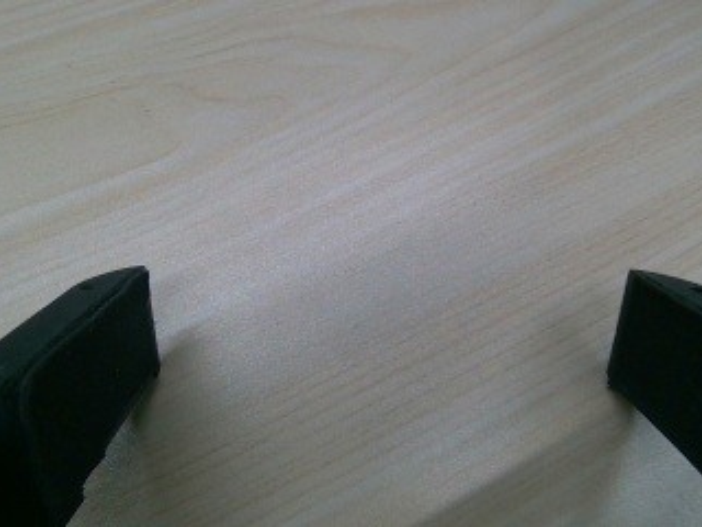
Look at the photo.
3D distance between the surface at (676, 38) and the surface at (165, 139):
15 centimeters.
3D distance between the surface at (606, 71) and the surface at (213, 194):
12 centimeters.
3D distance between the surface at (466, 189) and the surface at (529, 424):
6 centimeters.
farther object (the surface at (676, 38) | the surface at (466, 189)):
The surface at (676, 38).
